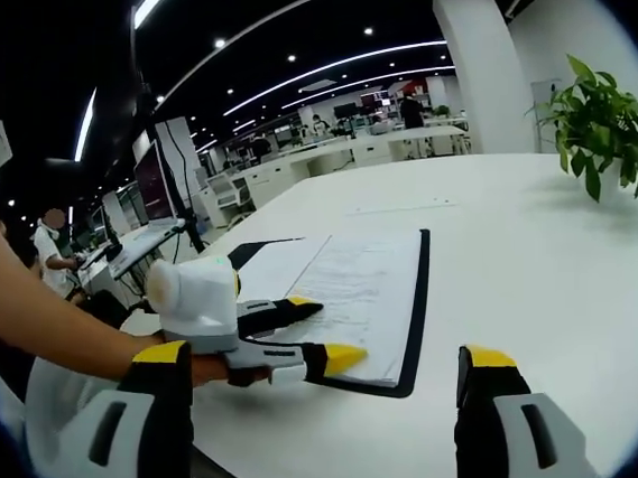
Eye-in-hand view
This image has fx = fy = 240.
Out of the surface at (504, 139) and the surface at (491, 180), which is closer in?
surface at (491, 180)
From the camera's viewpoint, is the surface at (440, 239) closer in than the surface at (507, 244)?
nope
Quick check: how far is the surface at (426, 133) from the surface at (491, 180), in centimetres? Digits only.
206.2
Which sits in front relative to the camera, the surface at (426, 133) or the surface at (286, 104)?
surface at (426, 133)
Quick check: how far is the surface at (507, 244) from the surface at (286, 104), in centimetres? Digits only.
654.2
